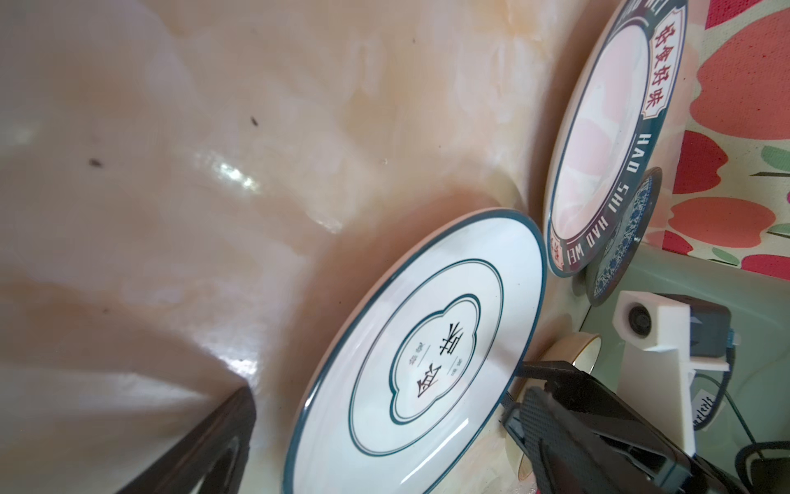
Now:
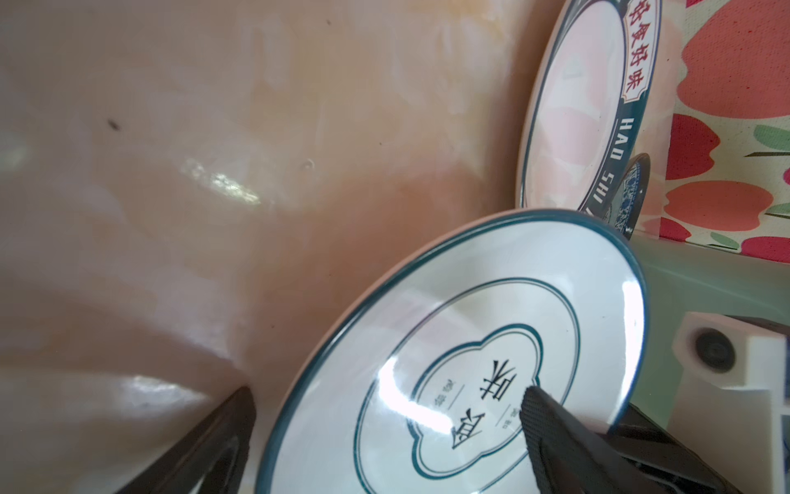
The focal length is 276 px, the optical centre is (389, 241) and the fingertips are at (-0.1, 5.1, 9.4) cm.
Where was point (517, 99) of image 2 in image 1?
[553, 111]
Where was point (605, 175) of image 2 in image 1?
[621, 186]
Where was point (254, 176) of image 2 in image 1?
[343, 171]
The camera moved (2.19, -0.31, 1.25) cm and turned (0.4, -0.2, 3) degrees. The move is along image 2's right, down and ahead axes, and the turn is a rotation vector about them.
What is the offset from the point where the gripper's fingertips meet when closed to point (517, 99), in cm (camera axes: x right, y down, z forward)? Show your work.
In image 1: (553, 111)
Lens distortion: small
Without the rotation = (553, 111) rotated by (-0.4, 0.2, -3) degrees = (547, 105)
Shift in x = 547 - 517 = 30 px
Pixels from centre = 547 - 389 = 158 px
Depth = (focal length * move right - pixels from centre * move ahead) / shift = (276 * 2.19 - 158 * 1.25) / 30 = (604.44 - 197.5) / 30 = 406.94 / 30 = 13.6 cm
Right of the camera ≈ 6.3 cm
Down from the camera ≈ -6.5 cm
Offset = (right, down, depth) - fingertips = (6.3, -6.5, 13.6) - (-0.1, 5.1, 9.4) = (6.4, -11.6, 4.2) cm
If I closed now, would that point be between the fingertips? no
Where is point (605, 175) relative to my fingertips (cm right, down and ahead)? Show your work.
In image 1: (621, 186)
Lens distortion: small
Without the rotation = (621, 186) rotated by (-0.4, 0.2, -3) degrees = (619, 176)
Shift in x = 619 - 605 = 14 px
Pixels from centre = 619 - 389 = 230 px
Depth = (focal length * move right - pixels from centre * move ahead) / shift = (276 * 2.19 - 230 * 1.25) / 14 = (604.44 - 287.5) / 14 = 316.94 / 14 = 22.6 cm
Right of the camera ≈ 17.8 cm
Down from the camera ≈ -5.1 cm
Offset = (right, down, depth) - fingertips = (17.8, -5.1, 22.6) - (-0.1, 5.1, 9.4) = (17.9, -10.2, 13.2) cm
If I closed now, would that point be between the fingertips? no
